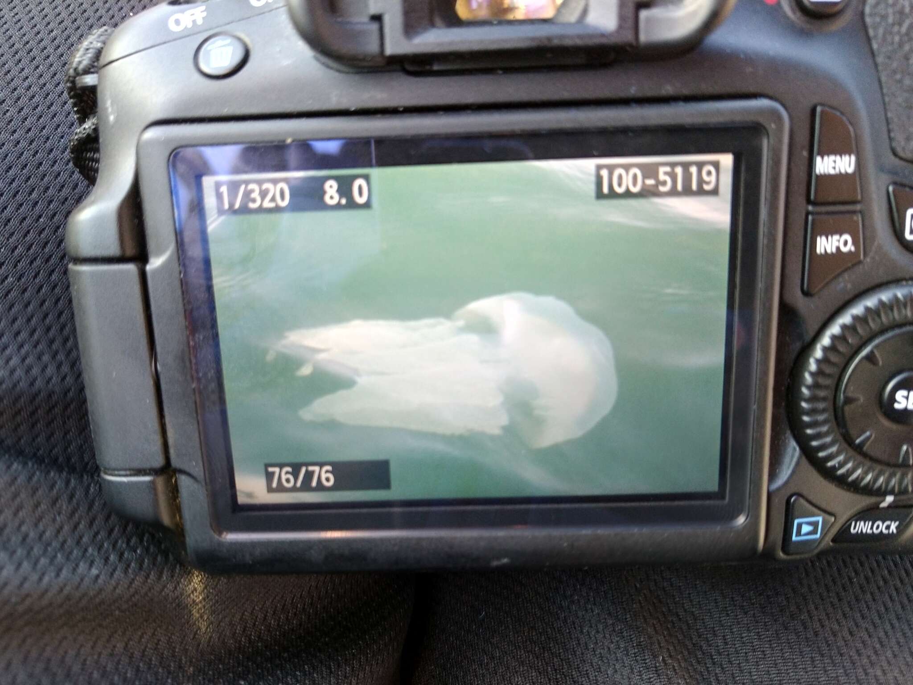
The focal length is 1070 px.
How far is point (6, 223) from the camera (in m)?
0.143
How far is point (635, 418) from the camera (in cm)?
13.1
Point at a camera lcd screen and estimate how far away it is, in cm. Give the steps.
Pixel: (458, 319)
Opposite edges: (189, 305), (728, 328)
Size in pixels = √((728 − 189)² + (328 − 305)²) = 539 px
True size ≈ 6.5 cm
Distance = focal length × true size ÷ size in pixels = 1070 × 6.5 ÷ 539 = 12.9 cm
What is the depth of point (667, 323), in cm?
12.8
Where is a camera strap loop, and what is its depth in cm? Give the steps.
Pixel: (86, 101)
Opposite edges: (82, 176), (91, 32)
Size in pixels = √((91 − 82)² + (176 − 32)²) = 144 px
True size ≈ 1.8 cm
Distance = focal length × true size ÷ size in pixels = 1070 × 1.8 ÷ 144 = 13.4 cm
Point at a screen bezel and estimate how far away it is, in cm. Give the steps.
Pixel: (513, 507)
Opposite edges: (203, 425), (755, 324)
Size in pixels = √((755 − 203)² + (425 − 324)²) = 561 px
True size ≈ 6.9 cm
Distance = focal length × true size ÷ size in pixels = 1070 × 6.9 ÷ 561 = 13.2 cm
